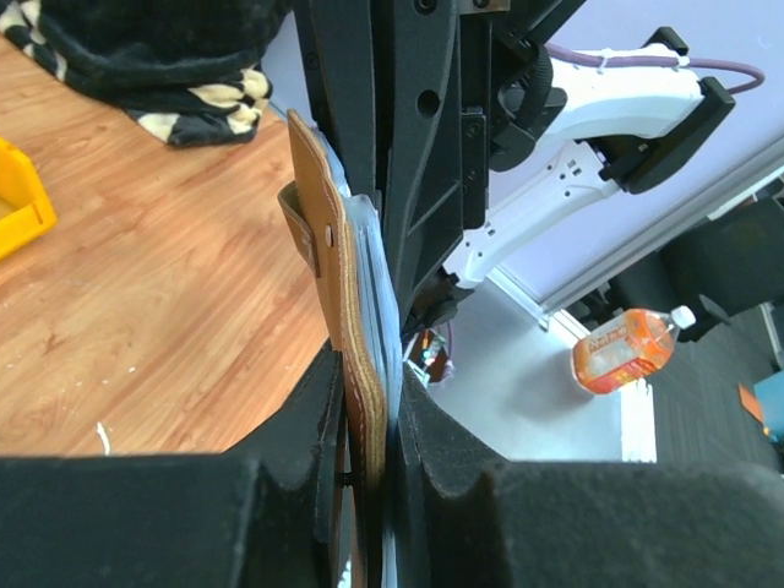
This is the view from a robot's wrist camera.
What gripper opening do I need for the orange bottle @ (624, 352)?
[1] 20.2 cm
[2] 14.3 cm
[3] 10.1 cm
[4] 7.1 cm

3

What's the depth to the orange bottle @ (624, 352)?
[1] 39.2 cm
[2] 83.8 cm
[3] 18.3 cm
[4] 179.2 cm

2

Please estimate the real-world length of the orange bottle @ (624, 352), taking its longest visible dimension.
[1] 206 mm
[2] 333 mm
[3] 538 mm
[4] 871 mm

1

